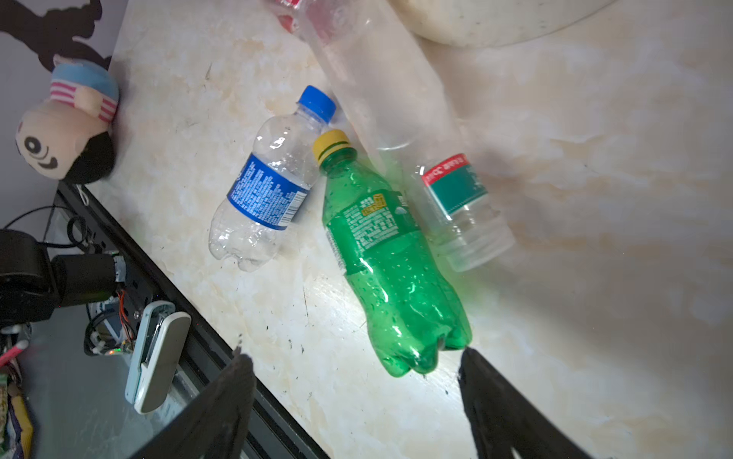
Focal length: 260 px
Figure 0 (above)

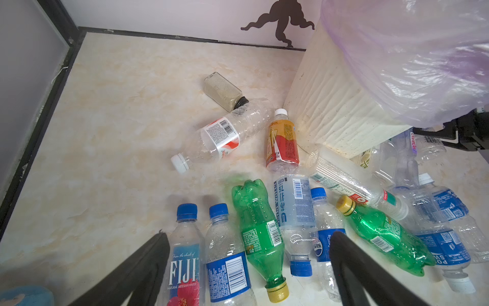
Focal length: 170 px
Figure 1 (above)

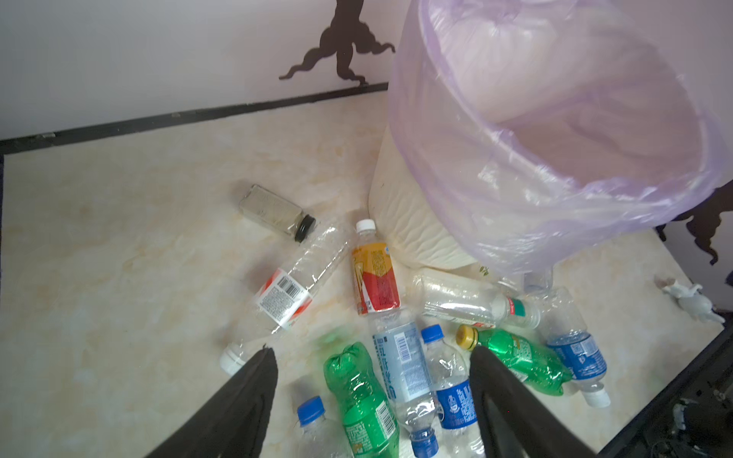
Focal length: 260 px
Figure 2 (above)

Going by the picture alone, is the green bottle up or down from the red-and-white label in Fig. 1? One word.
Down
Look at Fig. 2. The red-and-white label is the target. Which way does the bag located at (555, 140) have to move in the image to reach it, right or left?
Left
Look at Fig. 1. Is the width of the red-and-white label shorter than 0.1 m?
Yes
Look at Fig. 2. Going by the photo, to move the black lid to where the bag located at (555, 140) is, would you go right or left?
Right
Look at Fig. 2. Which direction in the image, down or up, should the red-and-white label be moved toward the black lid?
Up
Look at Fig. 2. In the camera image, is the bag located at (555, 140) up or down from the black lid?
Up
